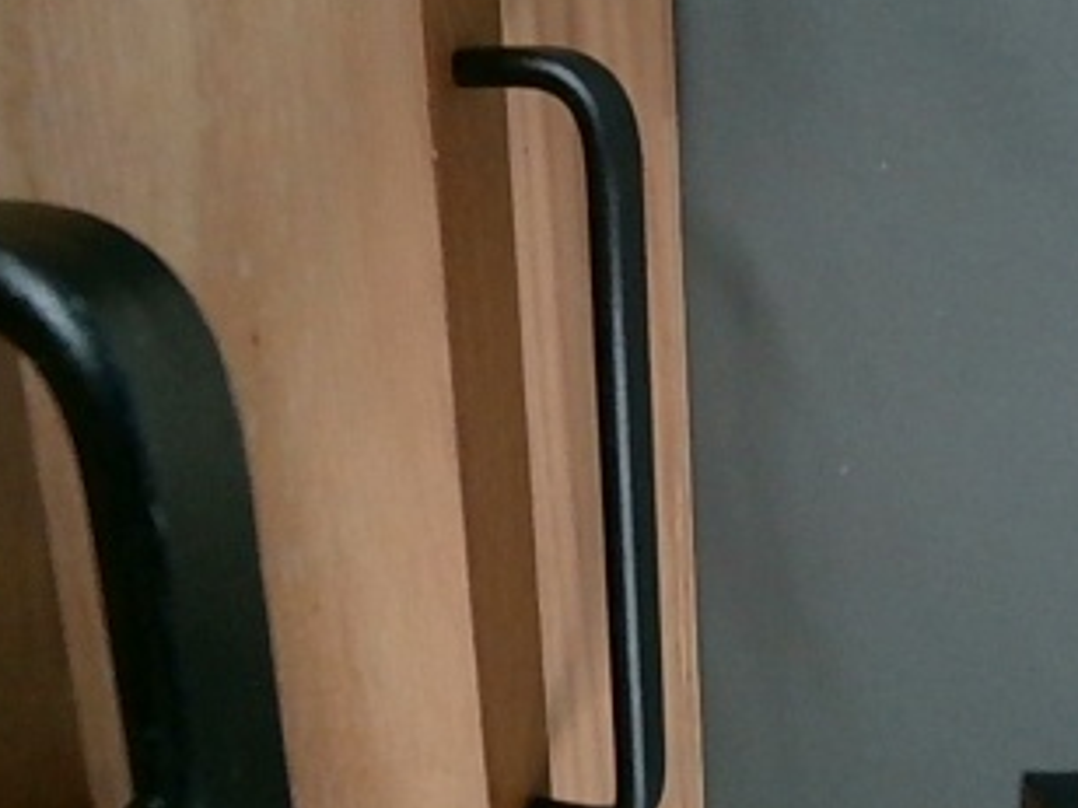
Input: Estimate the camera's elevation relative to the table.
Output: approx. 35.7 cm
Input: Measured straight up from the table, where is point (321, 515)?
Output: approx. 20.3 cm
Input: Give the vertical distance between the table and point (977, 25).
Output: approx. 0.0 cm
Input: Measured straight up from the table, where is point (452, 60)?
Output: approx. 13.7 cm
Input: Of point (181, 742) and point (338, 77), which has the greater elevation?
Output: point (181, 742)
